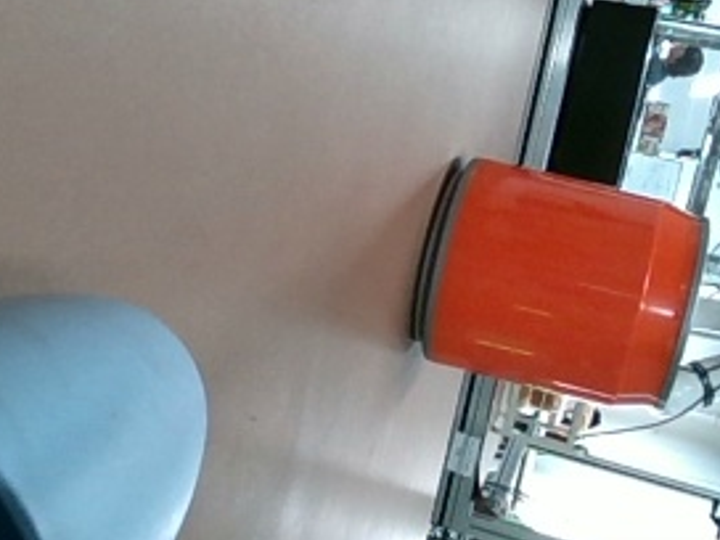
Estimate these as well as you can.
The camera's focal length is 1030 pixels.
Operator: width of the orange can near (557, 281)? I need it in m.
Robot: 0.201 metres
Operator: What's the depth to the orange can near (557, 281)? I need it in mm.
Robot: 782 millimetres
